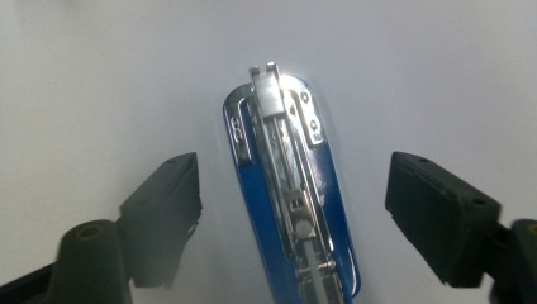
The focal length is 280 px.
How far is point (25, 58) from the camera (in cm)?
19.4
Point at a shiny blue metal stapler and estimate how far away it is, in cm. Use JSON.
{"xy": [285, 190], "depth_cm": 13.9}
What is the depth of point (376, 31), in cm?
18.6
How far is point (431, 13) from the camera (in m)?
0.19
